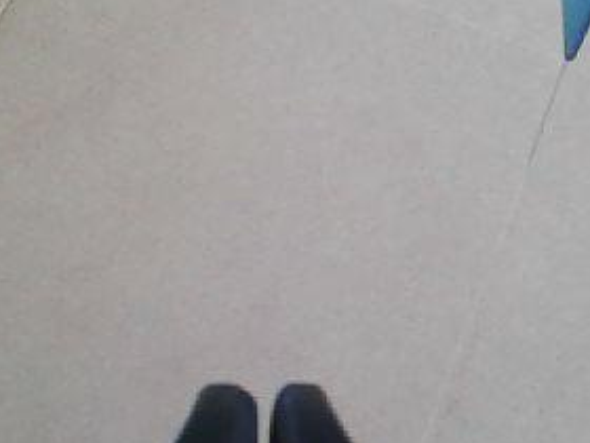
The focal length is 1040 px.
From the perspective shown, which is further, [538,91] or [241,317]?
[538,91]

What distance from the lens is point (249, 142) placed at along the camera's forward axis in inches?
13.45

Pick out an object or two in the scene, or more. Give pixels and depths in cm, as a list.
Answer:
- lid panel [213,108]: 34.6 cm

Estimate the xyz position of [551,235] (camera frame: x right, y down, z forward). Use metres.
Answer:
(0.081, 0.004, 0.336)

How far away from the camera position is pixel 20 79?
13.54 inches

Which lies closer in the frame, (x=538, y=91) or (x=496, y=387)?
(x=496, y=387)

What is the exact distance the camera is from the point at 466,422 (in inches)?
12.22

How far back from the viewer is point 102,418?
301mm

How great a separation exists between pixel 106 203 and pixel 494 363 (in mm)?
129

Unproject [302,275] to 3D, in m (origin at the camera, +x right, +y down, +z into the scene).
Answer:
(0.002, 0.017, 0.325)

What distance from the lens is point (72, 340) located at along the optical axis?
0.309 m

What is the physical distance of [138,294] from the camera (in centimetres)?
31.7

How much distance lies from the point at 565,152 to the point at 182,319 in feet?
0.454

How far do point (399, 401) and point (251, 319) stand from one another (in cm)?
5.0

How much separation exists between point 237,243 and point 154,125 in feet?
0.163

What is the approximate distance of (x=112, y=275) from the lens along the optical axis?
1.047 feet

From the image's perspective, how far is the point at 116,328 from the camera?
0.312 metres
